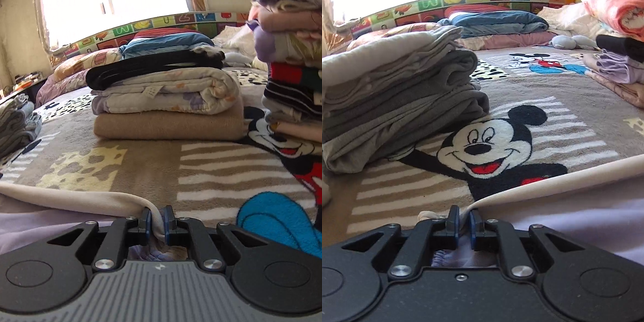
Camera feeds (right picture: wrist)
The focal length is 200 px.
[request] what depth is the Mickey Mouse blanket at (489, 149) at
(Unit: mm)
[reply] approximately 232 mm
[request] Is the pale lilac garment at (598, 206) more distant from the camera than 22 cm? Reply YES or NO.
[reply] NO
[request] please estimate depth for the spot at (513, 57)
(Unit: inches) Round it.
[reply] approximately 27 in
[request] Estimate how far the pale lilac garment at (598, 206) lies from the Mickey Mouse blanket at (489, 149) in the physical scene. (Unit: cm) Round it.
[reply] approximately 14 cm
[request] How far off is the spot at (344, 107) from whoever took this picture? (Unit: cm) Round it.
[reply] approximately 19 cm
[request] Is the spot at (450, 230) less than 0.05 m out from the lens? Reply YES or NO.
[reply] NO
